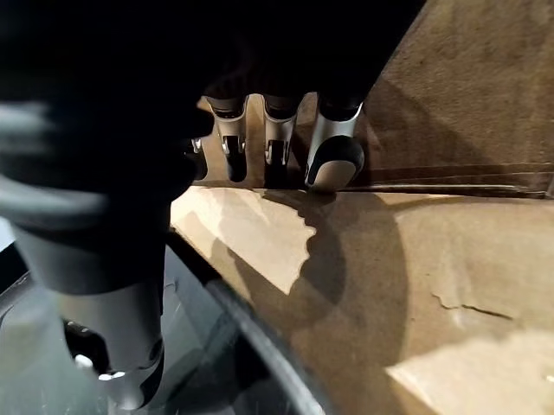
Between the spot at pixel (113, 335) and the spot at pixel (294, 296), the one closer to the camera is the spot at pixel (113, 335).
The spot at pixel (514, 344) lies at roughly 77 mm from the camera.
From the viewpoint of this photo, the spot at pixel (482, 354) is 78 mm away.
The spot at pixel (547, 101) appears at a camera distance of 96 mm.
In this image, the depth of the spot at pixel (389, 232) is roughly 118 mm.
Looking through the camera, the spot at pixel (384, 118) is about 123 mm away.
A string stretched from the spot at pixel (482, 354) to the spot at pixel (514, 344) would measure 10 mm.
